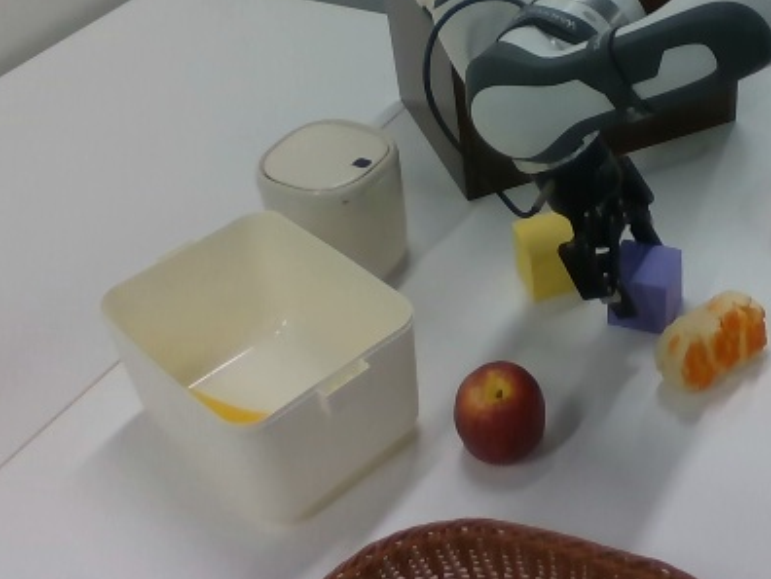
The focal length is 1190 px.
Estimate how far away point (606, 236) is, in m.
1.07
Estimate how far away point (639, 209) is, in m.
1.11
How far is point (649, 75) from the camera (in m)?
0.81
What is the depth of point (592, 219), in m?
1.06
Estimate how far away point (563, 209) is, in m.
1.05
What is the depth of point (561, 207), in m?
1.05
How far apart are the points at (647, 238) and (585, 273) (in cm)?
12.7
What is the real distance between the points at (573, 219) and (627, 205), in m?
0.07
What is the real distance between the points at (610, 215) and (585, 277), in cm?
6.3
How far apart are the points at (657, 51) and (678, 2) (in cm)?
3.5
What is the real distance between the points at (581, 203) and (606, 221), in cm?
3.9
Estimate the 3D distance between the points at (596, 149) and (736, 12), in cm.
30.0
